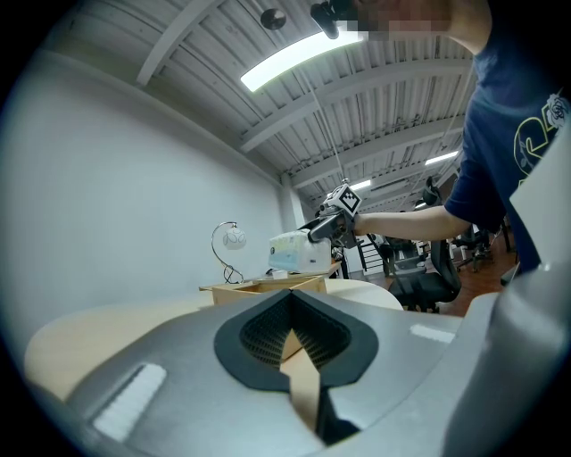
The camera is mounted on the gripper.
Guess how far the spot at (275, 160) is from the lens. Give it in feet. Tell me briefly. Answer: Its depth is about 9.2 ft.
What's the depth to the spot at (281, 131)? Give it in feet. Tell me briefly. Answer: The camera is 7.0 ft from the spot at (281, 131).
how far between the spot at (232, 147) and the spot at (241, 210)
Give it in feet. Tell me briefly. Answer: Estimated: 3.2 ft.
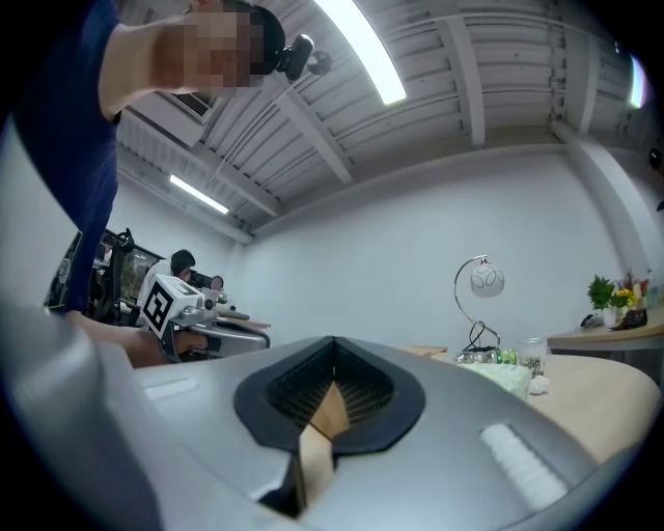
Guess how far the spot at (340, 287) is from the lens. Give it in feet. Tell me briefly. Answer: Its depth is about 5.2 ft.
What's the depth to the spot at (419, 157)? Give it in feet. Tell me briefly. Answer: The camera is 4.9 ft from the spot at (419, 157).
how far between the spot at (353, 260) and the spot at (358, 332)
Give it in feet. Tell me briefly. Answer: Estimated: 2.3 ft.
